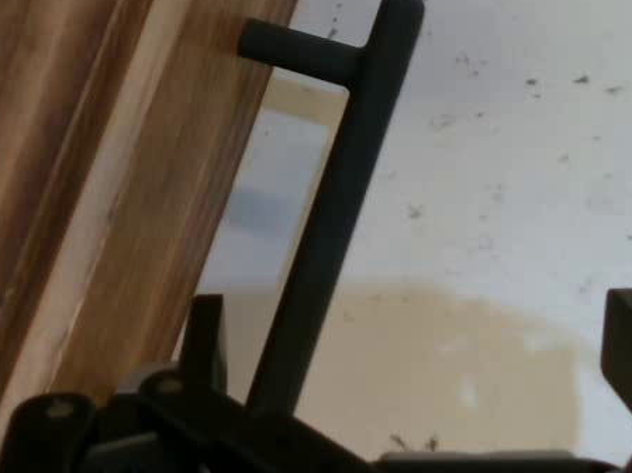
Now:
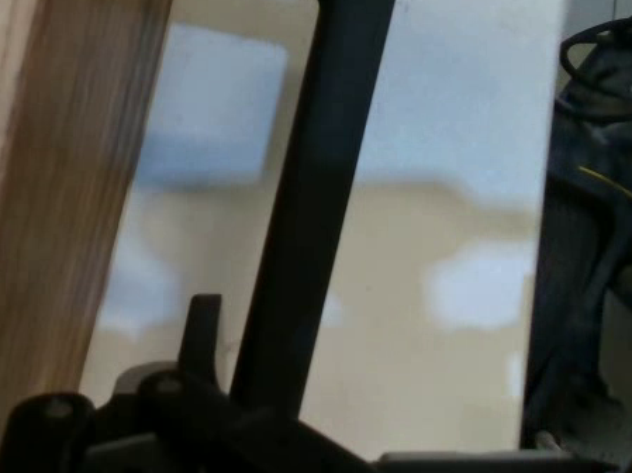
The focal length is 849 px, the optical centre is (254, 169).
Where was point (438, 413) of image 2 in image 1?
out of view
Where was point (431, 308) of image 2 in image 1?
out of view
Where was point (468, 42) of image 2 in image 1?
out of view
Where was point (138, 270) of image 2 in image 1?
out of view
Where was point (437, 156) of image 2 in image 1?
out of view
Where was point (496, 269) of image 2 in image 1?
out of view
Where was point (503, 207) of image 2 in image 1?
out of view
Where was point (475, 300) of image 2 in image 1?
out of view
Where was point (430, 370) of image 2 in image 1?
out of view
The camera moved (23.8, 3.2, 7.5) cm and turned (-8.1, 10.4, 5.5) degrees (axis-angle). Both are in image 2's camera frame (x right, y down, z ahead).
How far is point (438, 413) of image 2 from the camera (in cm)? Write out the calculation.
In image 1: out of view, so can't triangulate
Depth ≈ 24.1 cm
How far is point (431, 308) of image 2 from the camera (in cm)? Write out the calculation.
In image 1: out of view, so can't triangulate
Depth ≈ 24.3 cm
